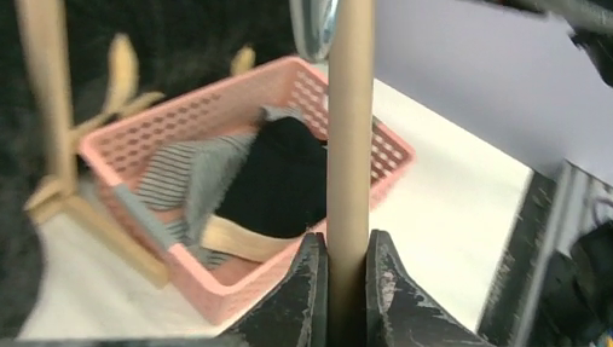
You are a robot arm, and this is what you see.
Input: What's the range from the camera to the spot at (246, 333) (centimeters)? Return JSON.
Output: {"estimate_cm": 7.9}
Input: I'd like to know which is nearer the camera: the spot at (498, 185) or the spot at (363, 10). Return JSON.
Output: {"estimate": "spot at (363, 10)"}
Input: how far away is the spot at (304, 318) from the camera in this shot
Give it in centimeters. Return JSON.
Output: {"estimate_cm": 8.5}
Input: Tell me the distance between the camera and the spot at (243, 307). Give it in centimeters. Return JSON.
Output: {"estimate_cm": 50.1}
